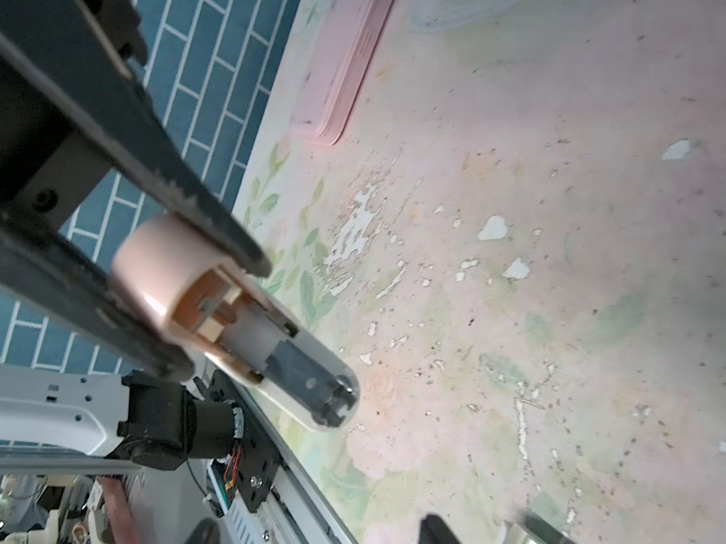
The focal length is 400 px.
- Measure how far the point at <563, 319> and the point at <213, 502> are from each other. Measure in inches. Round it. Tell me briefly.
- The point at <563, 319> and the point at <213, 502> are 18 in apart.
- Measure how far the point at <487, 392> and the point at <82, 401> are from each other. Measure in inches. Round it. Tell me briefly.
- The point at <487, 392> and the point at <82, 401> are 13 in apart.
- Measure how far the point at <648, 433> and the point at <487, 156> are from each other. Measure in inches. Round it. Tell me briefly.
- The point at <648, 433> and the point at <487, 156> are 8 in apart.
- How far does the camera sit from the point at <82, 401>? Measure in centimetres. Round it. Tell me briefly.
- Looking through the camera, the point at <82, 401> is about 32 cm away.
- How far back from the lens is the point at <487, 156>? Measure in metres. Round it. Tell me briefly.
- The depth of the point at <487, 156> is 0.32 m.
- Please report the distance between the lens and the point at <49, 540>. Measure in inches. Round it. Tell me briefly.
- The z-distance from the camera to the point at <49, 540> is 39 in.
